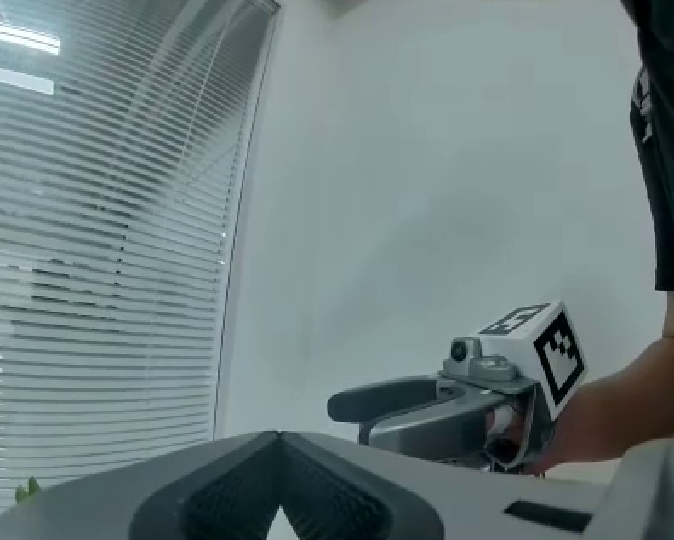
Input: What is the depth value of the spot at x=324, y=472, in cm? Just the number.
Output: 6.8
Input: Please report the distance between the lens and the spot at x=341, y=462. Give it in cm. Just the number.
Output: 7.1
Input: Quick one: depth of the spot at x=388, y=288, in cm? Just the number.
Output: 54.2
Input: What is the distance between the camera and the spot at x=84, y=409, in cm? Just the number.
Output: 30.1
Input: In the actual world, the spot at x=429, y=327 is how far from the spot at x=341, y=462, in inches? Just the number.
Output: 17.9
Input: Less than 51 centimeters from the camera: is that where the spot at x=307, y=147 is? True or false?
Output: false
